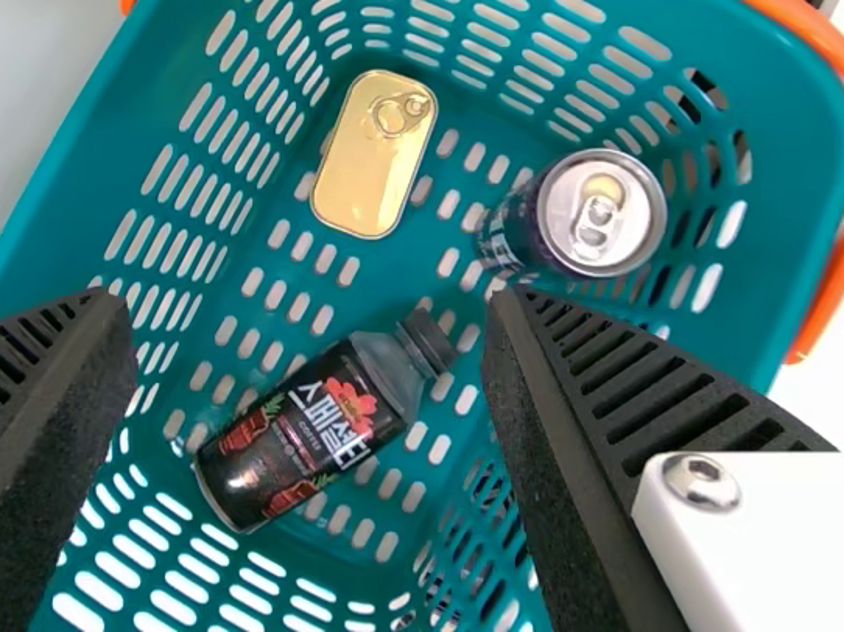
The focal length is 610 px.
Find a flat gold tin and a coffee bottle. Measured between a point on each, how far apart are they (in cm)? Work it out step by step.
Flat gold tin: at (376, 153), depth ~ 36.6 cm
Coffee bottle: at (309, 430), depth ~ 33.7 cm
Difference across the image ~ 16.3 cm
Depth difference = 36.6 - 33.7 = 2.9 cm
Straight-line distance = sqrt(difference across the image**2 + depth difference**2) = sqrt(16.3**2 + 2.9**2) = 16.6 cm
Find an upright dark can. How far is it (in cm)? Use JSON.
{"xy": [598, 215], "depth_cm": 25.7}
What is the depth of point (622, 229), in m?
0.257
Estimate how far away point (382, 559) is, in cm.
39.6
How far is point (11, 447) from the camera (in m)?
0.077
